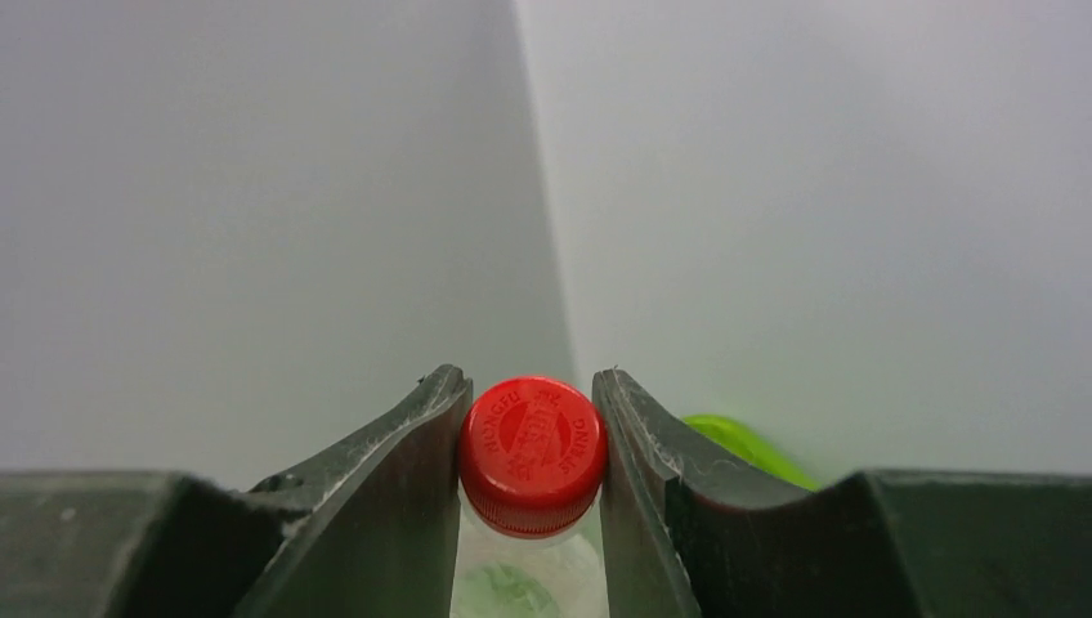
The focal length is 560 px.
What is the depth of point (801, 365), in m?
0.46
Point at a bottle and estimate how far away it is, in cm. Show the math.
Position in the image: (532, 437)
Edge pixels: (460, 496), (596, 496)
Size in pixels = 596 - 460 = 136 px
Physical size ~ 2.8 cm
Distance = focal length * physical size / size in pixels = 560 * 2.8 / 136 = 11.5 cm
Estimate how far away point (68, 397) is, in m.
0.47
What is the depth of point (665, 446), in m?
0.09
